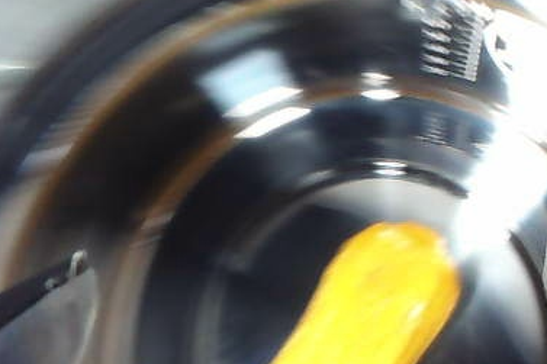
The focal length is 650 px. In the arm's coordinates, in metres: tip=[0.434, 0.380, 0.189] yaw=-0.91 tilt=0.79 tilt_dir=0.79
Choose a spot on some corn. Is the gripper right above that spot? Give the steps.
Corn: pixel (337, 358)
Going straight down, the gripper lands at: (353, 324)
Gap right in the image ~ -0.005 m
Gap up in the image ~ -0.010 m
Image right, in the arm's axes = (cos(yaw), sin(yaw)) = (cos(-0.91), sin(-0.91)) = (0.614, -0.790)
Image up, in the arm's axes = (-sin(yaw), cos(yaw)) = (0.790, 0.614)
Move = gap right * image right + gap up * image up = -0.005 * (0.614, -0.790) + (-0.010) * (0.790, 0.614) = (-0.011, -0.002) m
New position = tip + move = (0.434, 0.380) + (-0.011, -0.002) = (0.423, 0.378) m
Length of the move = sqrt((-0.011)**2 + (-0.002)**2) = 0.011 m
Lined up (within 0.02 m)? 0.011 < 0.02, so yes
